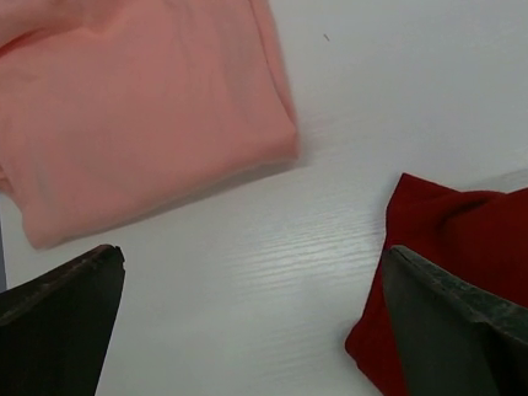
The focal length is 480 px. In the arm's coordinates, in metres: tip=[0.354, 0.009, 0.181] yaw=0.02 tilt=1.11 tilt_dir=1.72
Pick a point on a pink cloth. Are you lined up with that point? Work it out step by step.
Pink cloth: pixel (114, 81)
Spot straight below the gripper: (328, 275)
Offset right in the picture ≈ -0.131 m
Offset up in the picture ≈ 0.129 m
Picture right, in the arm's axes = (cos(yaw), sin(yaw)) = (cos(0.02), sin(0.02)) = (1.000, 0.020)
Picture up, in the arm's axes = (-sin(yaw), cos(yaw)) = (-0.020, 1.000)
Move = offset right × picture right + offset up × picture up = -0.131 × (1.000, 0.020) + 0.129 × (-0.020, 1.000) = (-0.134, 0.126) m
New position = tip + move = (0.354, 0.009) + (-0.134, 0.126) = (0.220, 0.135) m
Distance to move = √((-0.134)² + 0.126²) = 0.184 m
Lined up (within 0.02 m)? 0.184 ≥ 0.02, so no
